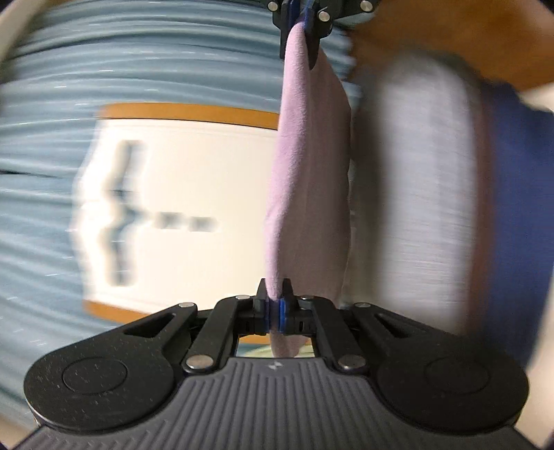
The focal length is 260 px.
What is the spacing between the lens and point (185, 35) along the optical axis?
0.946 meters

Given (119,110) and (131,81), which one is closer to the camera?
(119,110)

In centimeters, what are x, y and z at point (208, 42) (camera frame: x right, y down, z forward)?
(-34.2, -91.0, 100.1)

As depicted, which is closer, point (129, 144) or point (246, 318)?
point (246, 318)

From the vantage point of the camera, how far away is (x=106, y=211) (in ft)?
0.975

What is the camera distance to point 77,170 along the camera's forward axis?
828 millimetres

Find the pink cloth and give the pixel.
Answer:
[307, 193]

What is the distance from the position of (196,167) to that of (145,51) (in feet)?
3.654

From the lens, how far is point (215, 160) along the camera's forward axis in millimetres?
321

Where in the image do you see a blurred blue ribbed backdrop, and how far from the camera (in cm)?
[138,69], 90.6 cm

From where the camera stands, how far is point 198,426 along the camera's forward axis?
1.54 inches

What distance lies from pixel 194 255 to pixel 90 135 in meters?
0.988

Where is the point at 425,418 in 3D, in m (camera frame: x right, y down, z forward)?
(0.031, 0.041, 0.037)

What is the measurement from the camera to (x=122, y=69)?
0.885 m

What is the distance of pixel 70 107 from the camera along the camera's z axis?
81.6cm

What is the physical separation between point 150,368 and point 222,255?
0.259 metres

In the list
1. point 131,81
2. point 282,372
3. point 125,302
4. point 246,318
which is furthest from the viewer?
point 131,81

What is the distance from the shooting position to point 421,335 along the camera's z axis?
0.216ft

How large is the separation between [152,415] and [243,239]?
279mm
